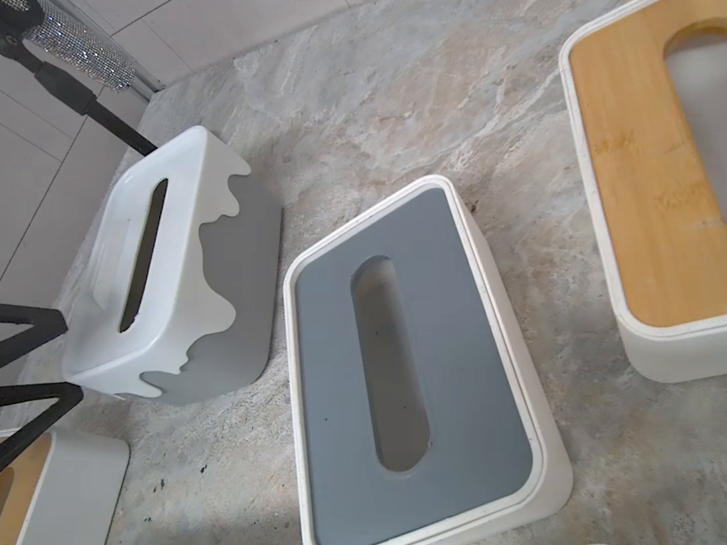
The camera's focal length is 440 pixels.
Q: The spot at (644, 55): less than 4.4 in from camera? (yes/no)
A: No
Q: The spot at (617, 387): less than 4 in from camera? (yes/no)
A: No
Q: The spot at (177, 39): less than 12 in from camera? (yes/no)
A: No
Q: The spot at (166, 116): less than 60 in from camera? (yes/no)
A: Yes
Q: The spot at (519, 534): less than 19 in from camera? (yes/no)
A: Yes
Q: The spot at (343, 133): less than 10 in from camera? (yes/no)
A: No
